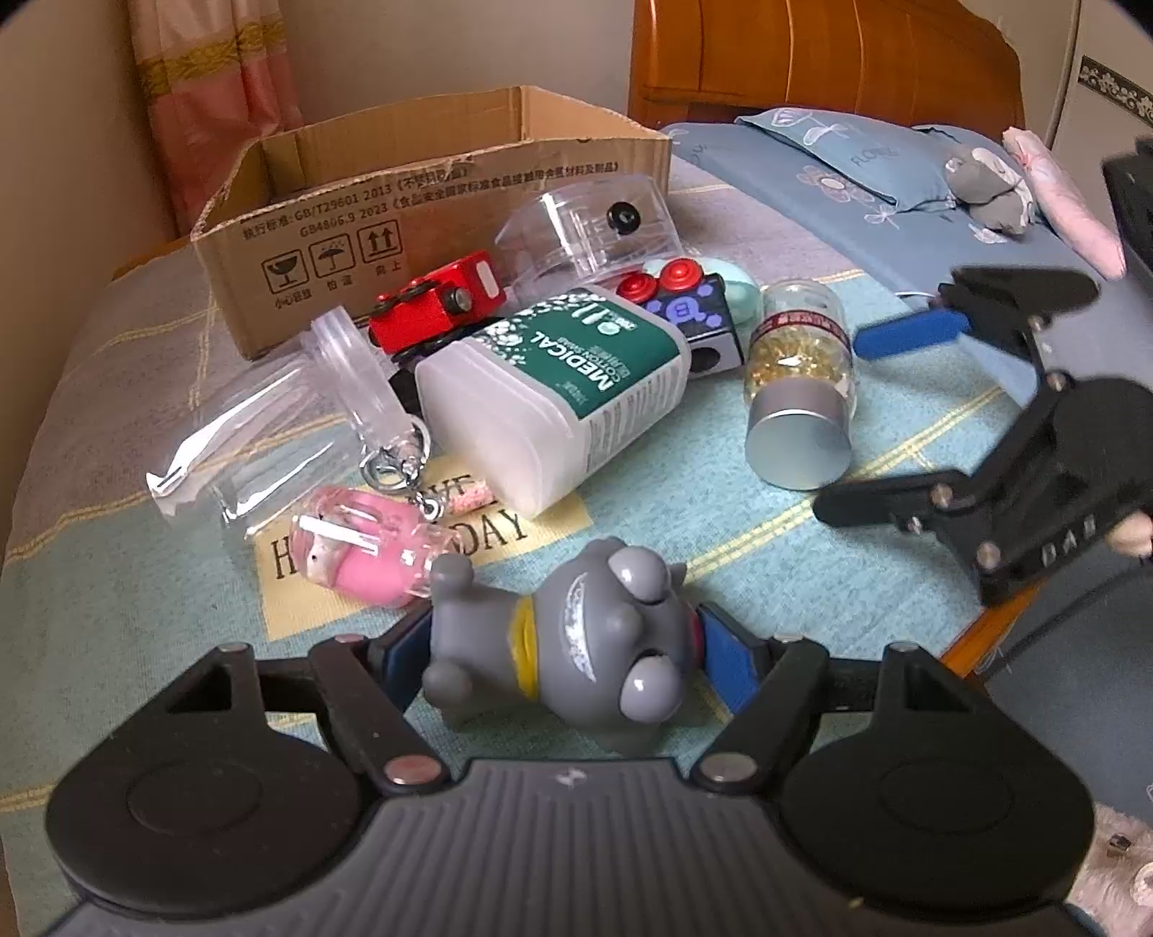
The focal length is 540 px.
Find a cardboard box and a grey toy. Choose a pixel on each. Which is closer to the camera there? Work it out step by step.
Cardboard box: pixel (330, 212), depth ≈ 20.2 cm
Grey toy: pixel (606, 646), depth ≈ 11.4 cm
Comparison: 11.4 < 20.2
Answer: grey toy
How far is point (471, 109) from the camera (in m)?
0.385
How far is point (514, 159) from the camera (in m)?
0.222
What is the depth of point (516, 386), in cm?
16.2
